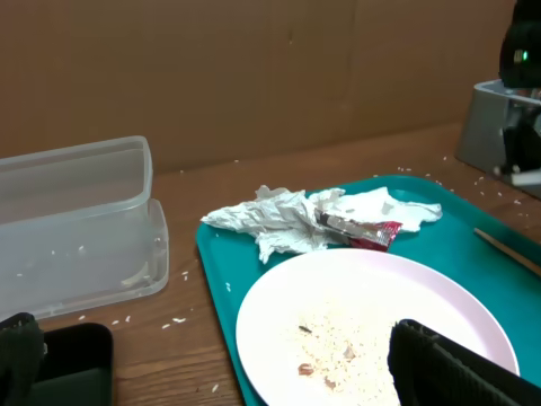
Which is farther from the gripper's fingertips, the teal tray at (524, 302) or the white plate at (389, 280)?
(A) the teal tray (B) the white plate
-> (A)
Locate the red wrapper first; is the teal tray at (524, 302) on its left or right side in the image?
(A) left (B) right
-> (B)
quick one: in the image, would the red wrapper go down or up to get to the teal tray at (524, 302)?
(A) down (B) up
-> (A)
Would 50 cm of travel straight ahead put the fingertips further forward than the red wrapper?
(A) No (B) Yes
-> (B)
